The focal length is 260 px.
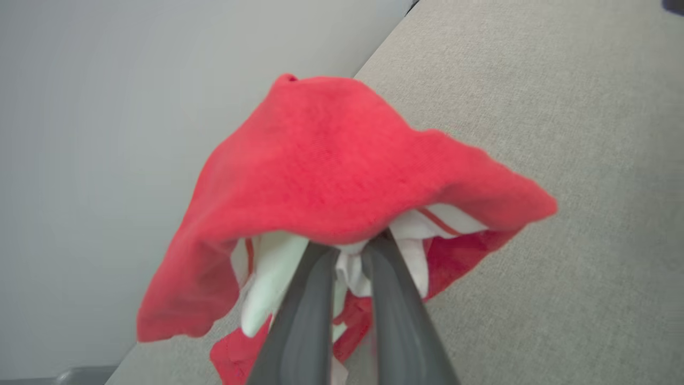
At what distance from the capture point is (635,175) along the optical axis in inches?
8.82

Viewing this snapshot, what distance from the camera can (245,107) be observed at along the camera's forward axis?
492 millimetres

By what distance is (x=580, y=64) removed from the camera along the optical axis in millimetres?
302

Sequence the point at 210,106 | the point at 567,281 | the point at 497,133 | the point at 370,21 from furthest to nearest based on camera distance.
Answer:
the point at 370,21
the point at 210,106
the point at 497,133
the point at 567,281

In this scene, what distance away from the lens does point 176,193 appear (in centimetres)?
47.1

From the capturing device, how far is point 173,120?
1.344ft

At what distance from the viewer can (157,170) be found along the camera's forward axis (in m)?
0.429

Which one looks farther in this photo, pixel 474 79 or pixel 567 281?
pixel 474 79

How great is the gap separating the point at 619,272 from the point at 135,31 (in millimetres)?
566

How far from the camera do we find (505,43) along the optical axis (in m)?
0.354

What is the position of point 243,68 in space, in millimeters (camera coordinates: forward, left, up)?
(454, 172, 204)

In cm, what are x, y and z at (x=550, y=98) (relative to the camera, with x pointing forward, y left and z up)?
(28.6, -23.4, 9.6)

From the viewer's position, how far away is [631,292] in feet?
0.604

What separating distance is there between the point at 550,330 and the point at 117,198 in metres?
0.561

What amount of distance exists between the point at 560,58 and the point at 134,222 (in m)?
0.682

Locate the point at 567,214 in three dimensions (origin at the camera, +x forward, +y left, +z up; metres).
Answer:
(0.220, -0.196, -0.026)

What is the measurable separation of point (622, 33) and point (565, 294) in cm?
36.6

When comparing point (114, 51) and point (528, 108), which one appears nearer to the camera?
point (528, 108)

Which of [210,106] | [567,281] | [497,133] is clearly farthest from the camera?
[210,106]

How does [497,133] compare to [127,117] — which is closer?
[497,133]

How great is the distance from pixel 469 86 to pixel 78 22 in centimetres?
46.9

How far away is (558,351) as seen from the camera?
177 mm

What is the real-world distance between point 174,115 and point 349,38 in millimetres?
418
